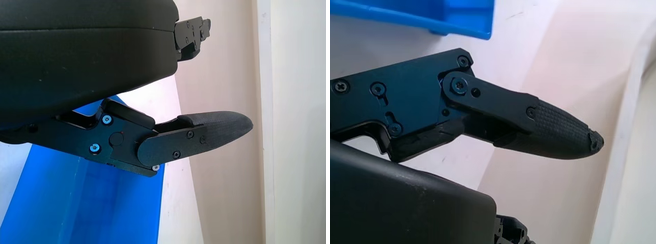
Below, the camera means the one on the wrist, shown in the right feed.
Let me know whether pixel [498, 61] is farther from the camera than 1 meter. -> No
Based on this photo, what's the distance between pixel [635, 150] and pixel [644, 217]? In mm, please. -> 204 millimeters
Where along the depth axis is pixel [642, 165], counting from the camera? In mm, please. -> 832 millimeters
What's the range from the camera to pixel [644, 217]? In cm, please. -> 75.8 centimeters
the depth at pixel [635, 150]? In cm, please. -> 86.2 centimeters
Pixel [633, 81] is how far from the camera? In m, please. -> 0.793 meters
